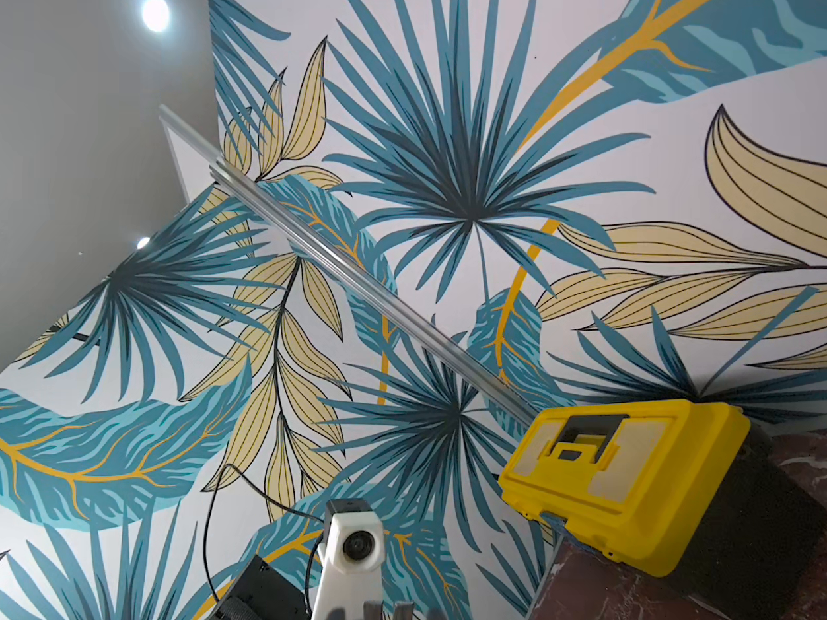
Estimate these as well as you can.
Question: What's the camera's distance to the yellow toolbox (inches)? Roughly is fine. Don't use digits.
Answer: seventeen inches

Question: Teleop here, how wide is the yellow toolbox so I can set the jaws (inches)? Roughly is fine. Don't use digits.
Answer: seven inches

